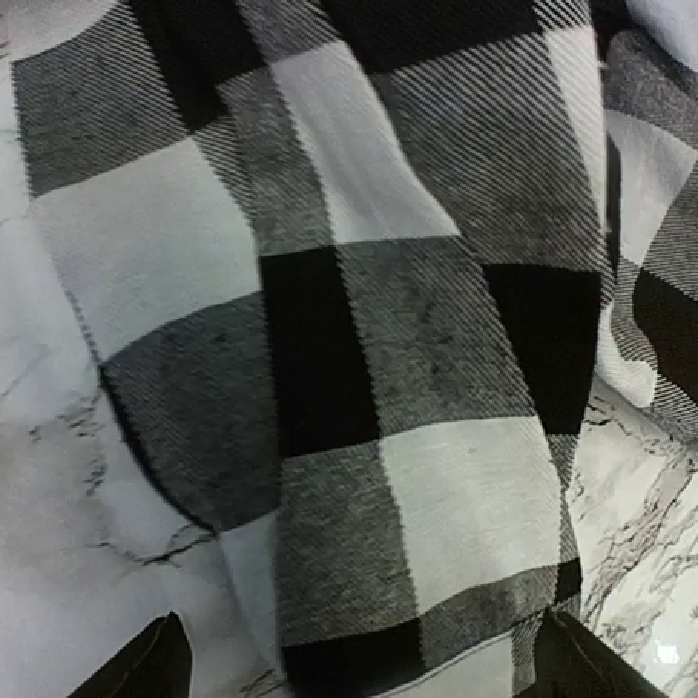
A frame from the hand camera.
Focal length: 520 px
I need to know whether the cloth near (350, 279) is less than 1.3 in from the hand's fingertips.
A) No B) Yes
A
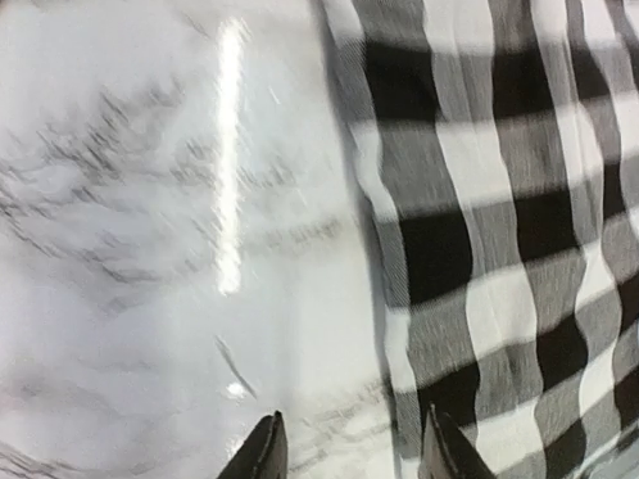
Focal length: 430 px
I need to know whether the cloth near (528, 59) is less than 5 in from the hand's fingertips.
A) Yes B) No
B
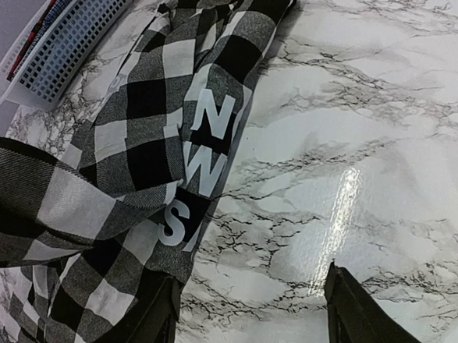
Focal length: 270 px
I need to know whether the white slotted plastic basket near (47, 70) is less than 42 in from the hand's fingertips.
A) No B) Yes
B
